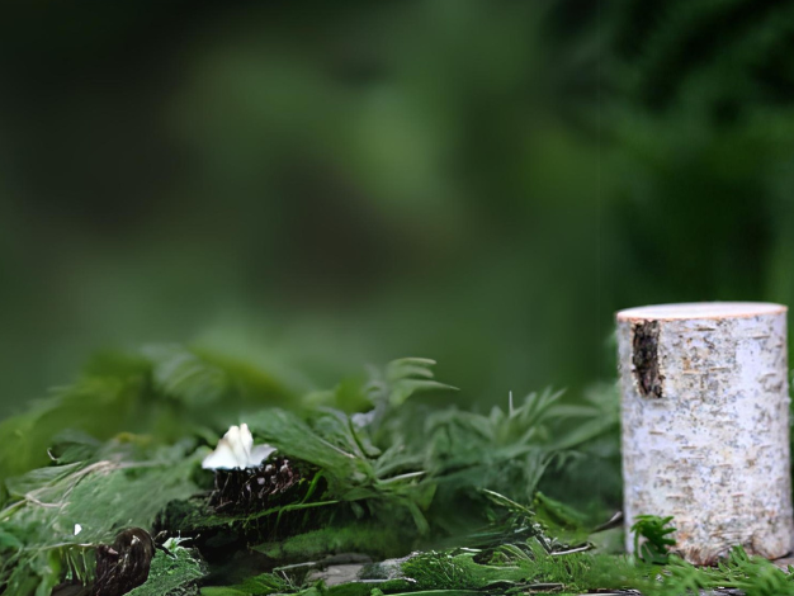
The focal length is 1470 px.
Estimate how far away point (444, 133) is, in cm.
85.9
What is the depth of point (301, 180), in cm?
84.7
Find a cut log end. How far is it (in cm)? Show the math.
Pixel: (698, 312)
Endpoints: (614, 315), (783, 307)
Span in the image = √((783 - 614)² + (315 - 307)²) = 169 px
True span ≈ 7.3 cm
Distance from the camera = focal length · true span / span in the image = 1470 · 7.3 / 169 = 63.5 cm
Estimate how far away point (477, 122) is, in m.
0.860
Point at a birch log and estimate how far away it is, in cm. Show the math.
Pixel: (707, 424)
Endpoints: (690, 304), (729, 553)
Span in the image = √((729 - 690)² + (553 - 304)²) = 252 px
True span ≈ 10.8 cm
Distance from the camera = focal length · true span / span in the image = 1470 · 10.8 / 252 = 63.0 cm
